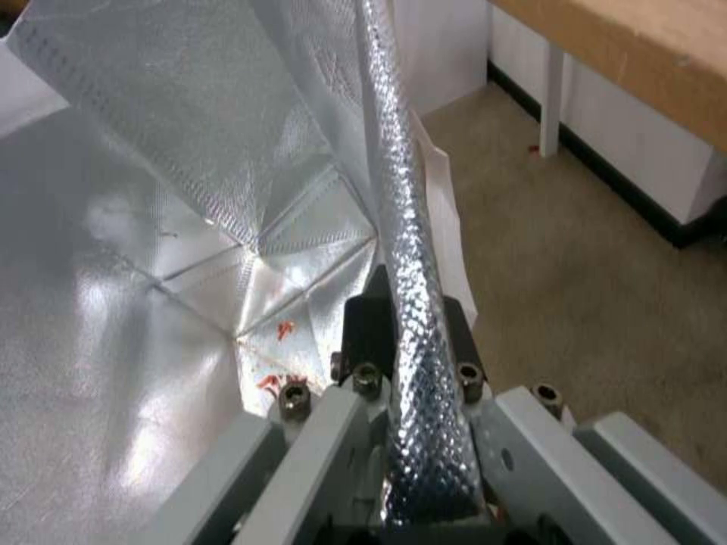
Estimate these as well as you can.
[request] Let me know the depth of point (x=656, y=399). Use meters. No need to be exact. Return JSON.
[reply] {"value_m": 0.73}
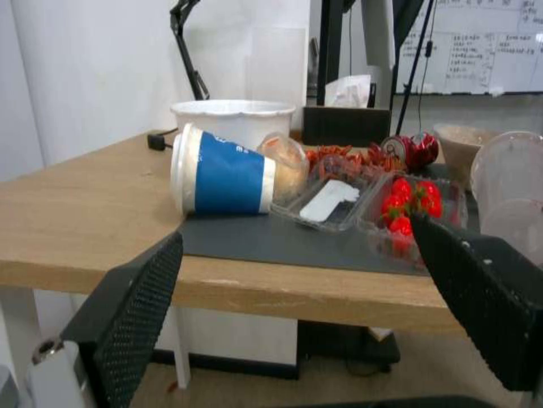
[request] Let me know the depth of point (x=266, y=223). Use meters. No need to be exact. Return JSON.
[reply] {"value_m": 0.32}
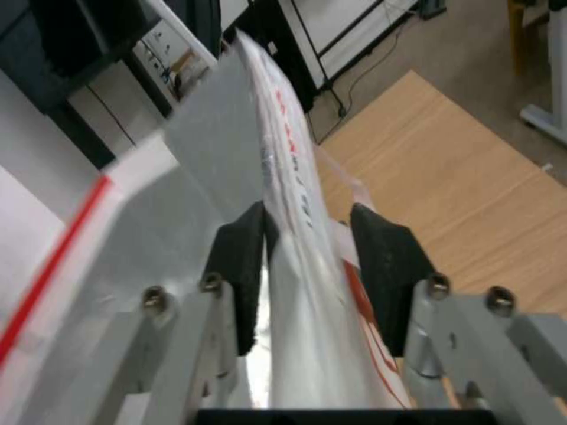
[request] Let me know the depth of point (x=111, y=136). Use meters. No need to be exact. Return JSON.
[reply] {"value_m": 0.88}
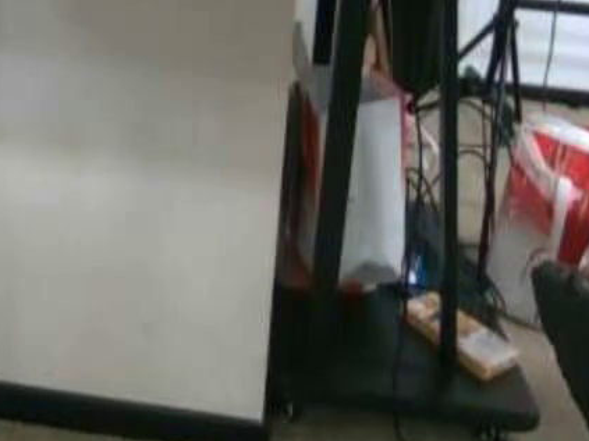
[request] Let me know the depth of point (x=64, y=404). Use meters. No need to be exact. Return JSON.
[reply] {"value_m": 0.95}
